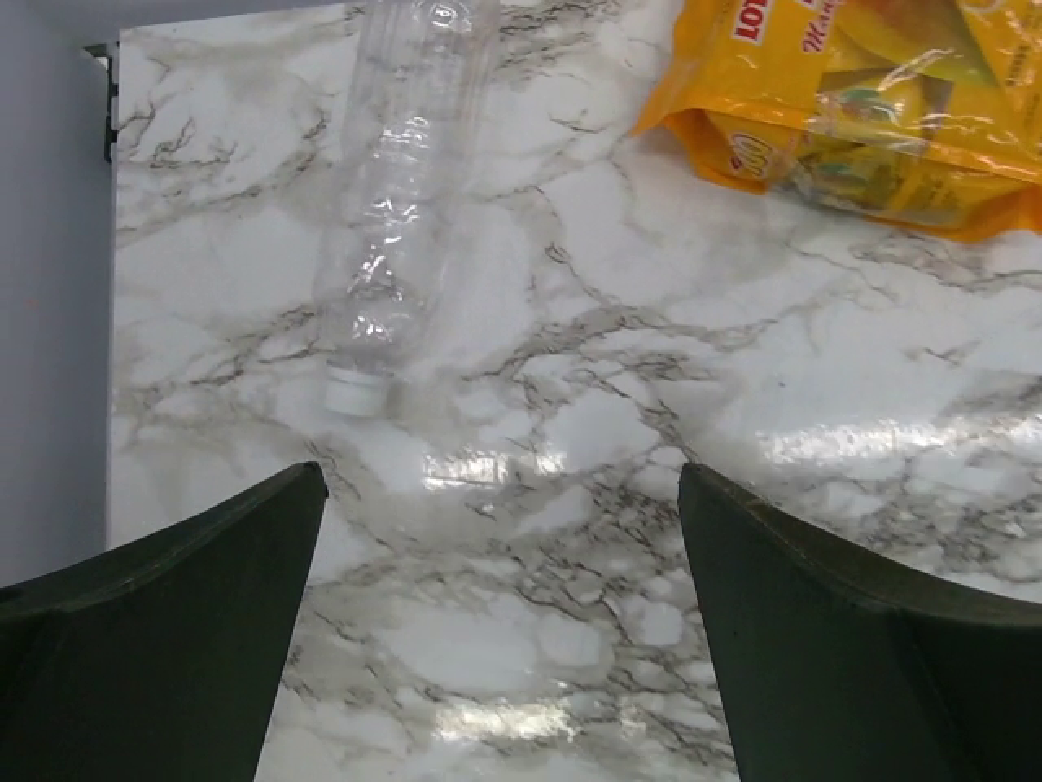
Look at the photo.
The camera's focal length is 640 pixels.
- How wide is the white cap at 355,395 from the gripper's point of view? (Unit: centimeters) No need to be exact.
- 3 centimeters
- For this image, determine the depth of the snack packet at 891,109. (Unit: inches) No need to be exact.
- 10 inches
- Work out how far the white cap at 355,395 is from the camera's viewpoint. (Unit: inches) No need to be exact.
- 12 inches
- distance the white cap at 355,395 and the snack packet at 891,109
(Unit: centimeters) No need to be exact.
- 26 centimeters
